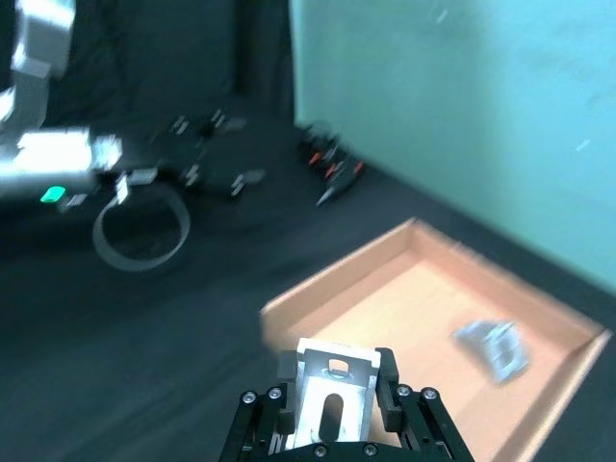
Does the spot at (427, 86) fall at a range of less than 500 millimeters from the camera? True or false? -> False.
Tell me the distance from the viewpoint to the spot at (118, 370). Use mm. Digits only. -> 306
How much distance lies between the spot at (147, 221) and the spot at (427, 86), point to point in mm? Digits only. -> 631
